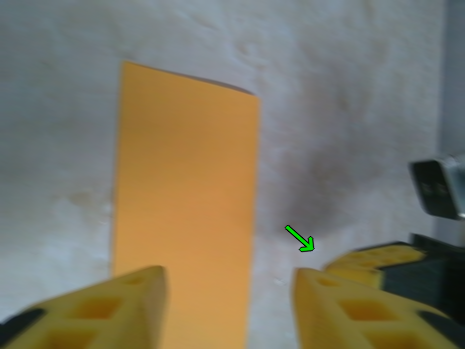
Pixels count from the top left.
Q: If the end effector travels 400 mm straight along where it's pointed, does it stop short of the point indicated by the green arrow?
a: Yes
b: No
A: b
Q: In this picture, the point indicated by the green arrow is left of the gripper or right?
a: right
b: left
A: a
